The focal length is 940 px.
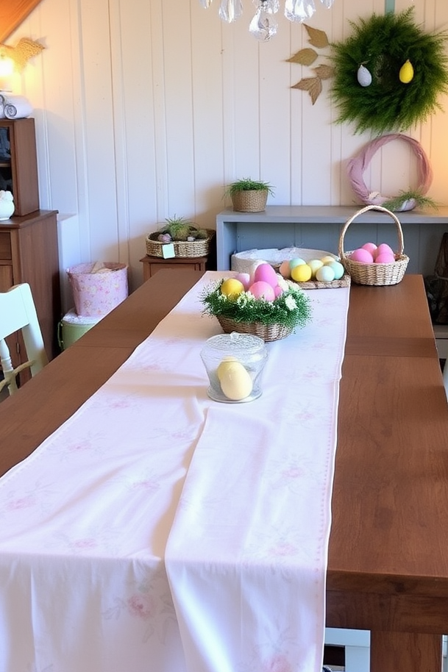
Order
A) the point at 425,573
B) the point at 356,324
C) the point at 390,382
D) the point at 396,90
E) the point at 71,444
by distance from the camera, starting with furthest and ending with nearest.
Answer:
the point at 396,90 > the point at 356,324 > the point at 390,382 > the point at 71,444 > the point at 425,573

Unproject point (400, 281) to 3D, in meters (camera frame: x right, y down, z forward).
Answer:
(0.60, -0.19, 3.17)

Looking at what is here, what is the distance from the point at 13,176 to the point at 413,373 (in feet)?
9.82

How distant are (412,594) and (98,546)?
1.52ft

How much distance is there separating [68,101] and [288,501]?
3872mm

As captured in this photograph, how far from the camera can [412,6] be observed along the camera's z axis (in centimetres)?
459

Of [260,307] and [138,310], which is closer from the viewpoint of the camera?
[260,307]

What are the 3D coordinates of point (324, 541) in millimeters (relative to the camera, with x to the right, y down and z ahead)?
(150, 306, 1419)

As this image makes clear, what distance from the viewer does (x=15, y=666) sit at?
144 cm

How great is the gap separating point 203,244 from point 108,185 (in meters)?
0.75

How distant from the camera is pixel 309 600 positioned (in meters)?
1.35

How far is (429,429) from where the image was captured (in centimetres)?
188

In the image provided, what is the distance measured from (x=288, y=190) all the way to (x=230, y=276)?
5.94ft

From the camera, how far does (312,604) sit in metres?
1.34

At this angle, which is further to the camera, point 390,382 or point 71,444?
point 390,382

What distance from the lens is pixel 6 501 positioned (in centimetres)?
159

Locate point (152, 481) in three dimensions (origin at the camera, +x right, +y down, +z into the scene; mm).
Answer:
(-124, 252, 1660)

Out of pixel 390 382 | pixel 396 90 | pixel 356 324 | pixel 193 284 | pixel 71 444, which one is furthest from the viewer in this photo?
pixel 396 90

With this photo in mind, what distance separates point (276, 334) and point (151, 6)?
9.78 ft

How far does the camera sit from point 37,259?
15.5 ft

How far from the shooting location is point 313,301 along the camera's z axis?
287 centimetres

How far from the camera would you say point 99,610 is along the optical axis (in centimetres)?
140
